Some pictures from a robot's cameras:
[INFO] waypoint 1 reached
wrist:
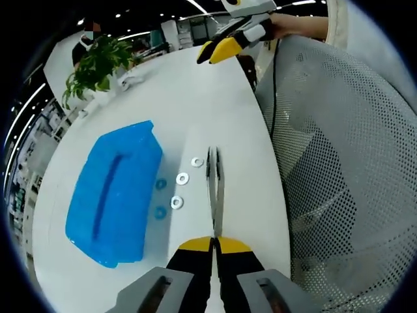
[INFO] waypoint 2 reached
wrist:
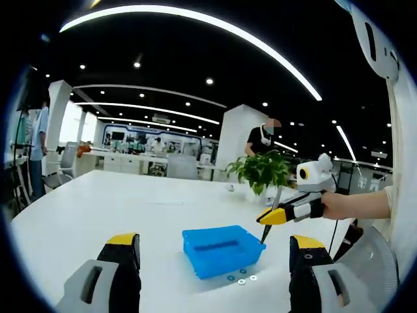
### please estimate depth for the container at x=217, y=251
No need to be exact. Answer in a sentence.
From where the picture was taken, the container at x=217, y=251 is about 30 cm away.

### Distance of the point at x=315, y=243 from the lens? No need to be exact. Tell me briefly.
The depth of the point at x=315, y=243 is 8 cm.

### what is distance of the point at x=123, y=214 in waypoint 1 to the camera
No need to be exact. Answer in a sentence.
Judging by eye, the point at x=123, y=214 in waypoint 1 is 10 cm from the camera.

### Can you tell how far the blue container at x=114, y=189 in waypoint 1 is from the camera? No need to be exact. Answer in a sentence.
The range from the camera to the blue container at x=114, y=189 in waypoint 1 is 17 cm.

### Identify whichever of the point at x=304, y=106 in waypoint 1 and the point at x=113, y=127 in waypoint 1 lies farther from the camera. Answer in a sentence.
Between the point at x=304, y=106 in waypoint 1 and the point at x=113, y=127 in waypoint 1, the one lying at greater depth is the point at x=113, y=127 in waypoint 1.

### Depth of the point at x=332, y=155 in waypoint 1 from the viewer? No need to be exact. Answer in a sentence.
In camera coordinates, the point at x=332, y=155 in waypoint 1 has a depth of 11 cm.

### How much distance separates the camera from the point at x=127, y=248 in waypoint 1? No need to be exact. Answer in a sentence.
Along the camera's viewing axis, the point at x=127, y=248 in waypoint 1 is 10 cm out.

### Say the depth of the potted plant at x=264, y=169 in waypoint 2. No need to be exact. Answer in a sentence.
From where the picture was taken, the potted plant at x=264, y=169 in waypoint 2 is about 73 cm away.

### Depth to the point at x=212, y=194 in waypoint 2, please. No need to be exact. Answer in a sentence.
The point at x=212, y=194 in waypoint 2 has a depth from the camera of 86 cm.

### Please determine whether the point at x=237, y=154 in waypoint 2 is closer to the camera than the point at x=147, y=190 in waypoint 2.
No.

